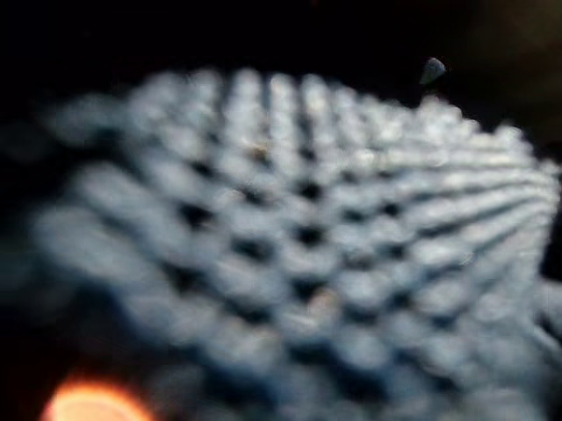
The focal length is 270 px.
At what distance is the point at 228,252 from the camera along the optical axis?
2.42 inches

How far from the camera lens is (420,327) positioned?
6.5 cm

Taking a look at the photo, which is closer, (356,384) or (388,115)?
(356,384)

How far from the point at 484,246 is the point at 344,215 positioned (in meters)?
0.042

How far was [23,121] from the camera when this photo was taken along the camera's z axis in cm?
6.8

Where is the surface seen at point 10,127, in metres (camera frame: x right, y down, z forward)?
(-0.068, -0.024, 0.066)

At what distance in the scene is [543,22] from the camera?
106 millimetres

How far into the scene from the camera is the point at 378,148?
0.338ft

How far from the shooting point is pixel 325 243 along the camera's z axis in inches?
2.67

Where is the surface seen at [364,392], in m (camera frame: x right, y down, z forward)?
(0.018, 0.038, 0.063)

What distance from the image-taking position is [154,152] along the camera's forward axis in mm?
66

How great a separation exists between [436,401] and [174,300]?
63mm

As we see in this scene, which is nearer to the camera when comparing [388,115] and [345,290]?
[345,290]

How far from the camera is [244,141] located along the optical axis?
77mm

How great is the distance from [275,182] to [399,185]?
0.042 meters

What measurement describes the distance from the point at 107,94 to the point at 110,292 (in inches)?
2.07

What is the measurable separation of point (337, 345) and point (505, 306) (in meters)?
0.049

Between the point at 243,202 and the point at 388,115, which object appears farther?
the point at 388,115

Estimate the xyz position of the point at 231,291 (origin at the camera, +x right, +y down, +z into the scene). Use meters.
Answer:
(-0.012, 0.015, 0.061)

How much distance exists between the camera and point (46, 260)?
6.2 centimetres
